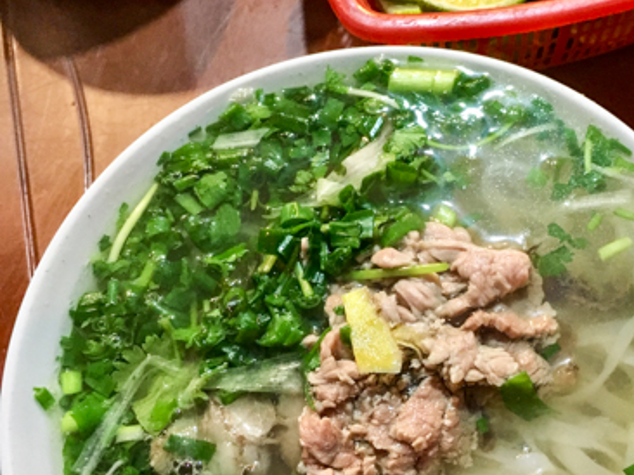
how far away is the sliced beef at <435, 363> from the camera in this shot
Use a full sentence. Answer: Relative to the camera, the sliced beef at <435, 363> sits at a depth of 27.3 cm.
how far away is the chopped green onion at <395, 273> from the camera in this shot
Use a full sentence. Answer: Relative to the camera, the chopped green onion at <395, 273> sits at a depth of 28.3 cm.
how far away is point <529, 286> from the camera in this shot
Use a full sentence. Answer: Relative to the camera, point <529, 286> sits at a depth of 28.7 cm.
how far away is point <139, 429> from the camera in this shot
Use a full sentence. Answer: Relative to the camera, point <139, 429> sits at a depth of 28.1 cm.
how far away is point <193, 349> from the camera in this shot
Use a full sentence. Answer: Relative to the camera, point <193, 349> sits at a depth of 28.6 cm.
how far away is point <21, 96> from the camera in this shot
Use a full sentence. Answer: Relative to the camera, point <21, 96> sits at a depth of 37.9 cm.
